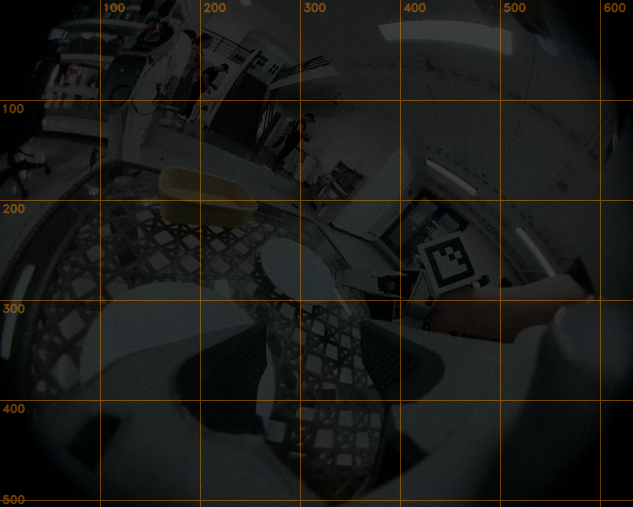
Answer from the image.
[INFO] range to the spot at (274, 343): 0.16m.
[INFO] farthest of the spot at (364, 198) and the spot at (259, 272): The spot at (364, 198).
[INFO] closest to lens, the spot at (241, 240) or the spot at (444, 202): The spot at (241, 240).
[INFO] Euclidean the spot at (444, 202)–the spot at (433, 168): 1.34m.
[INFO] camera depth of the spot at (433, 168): 2.96m.
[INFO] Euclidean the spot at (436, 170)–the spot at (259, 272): 4.62m.
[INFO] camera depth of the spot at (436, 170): 2.92m.
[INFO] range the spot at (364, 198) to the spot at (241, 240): 3.27m.
